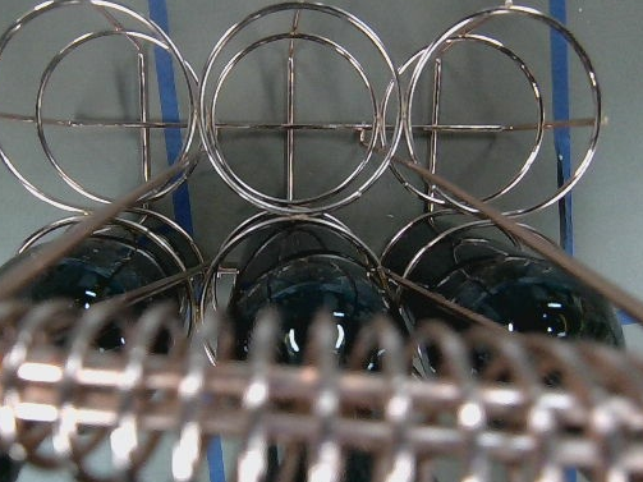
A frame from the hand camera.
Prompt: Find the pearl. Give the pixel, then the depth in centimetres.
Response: I can't tell, because I don't see any pearl.

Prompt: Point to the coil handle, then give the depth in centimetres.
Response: (301, 408), 11.5 centimeters

